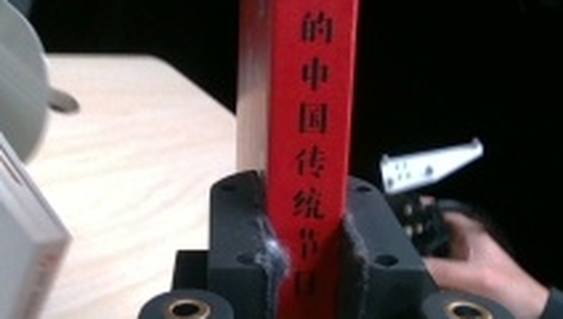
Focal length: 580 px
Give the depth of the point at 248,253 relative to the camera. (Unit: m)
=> 0.080
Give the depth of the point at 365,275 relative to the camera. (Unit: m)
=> 0.077
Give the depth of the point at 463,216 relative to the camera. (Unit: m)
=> 0.500
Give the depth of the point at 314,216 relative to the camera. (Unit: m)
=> 0.086
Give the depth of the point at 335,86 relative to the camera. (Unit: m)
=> 0.081
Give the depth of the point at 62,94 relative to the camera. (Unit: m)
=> 0.583
